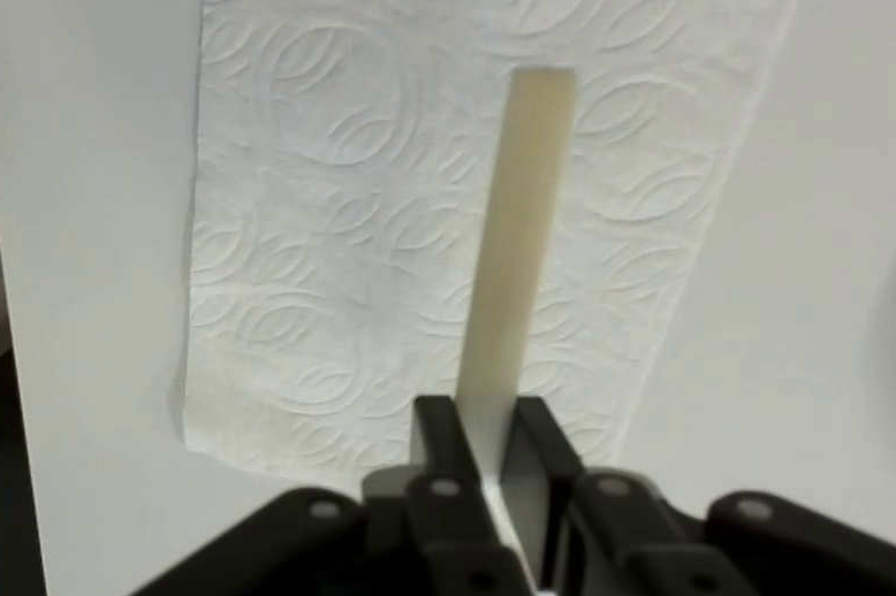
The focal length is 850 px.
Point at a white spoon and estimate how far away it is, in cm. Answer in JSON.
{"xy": [519, 252], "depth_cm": 15.0}
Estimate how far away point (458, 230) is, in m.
0.298
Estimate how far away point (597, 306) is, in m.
0.302
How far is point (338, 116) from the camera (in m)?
0.286
